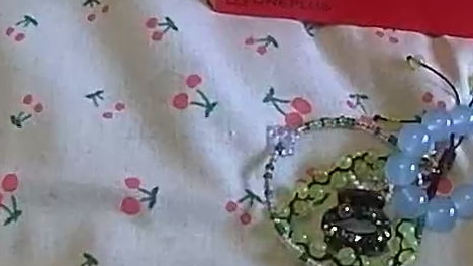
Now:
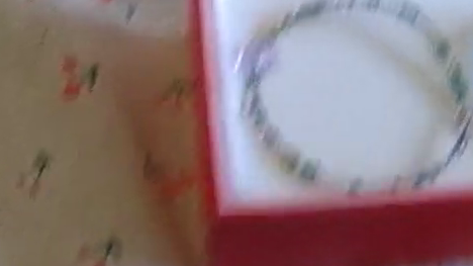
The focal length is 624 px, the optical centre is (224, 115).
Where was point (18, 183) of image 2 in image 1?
out of view
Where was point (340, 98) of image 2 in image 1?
out of view
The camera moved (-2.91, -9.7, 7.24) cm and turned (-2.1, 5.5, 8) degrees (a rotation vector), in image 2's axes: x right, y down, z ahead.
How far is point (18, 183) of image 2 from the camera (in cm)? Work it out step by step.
Match in image 1: out of view, so can't triangulate
Depth by eye ≈ 17.8 cm
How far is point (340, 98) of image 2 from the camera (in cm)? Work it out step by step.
Match in image 1: out of view, so can't triangulate
Depth by eye ≈ 16.3 cm
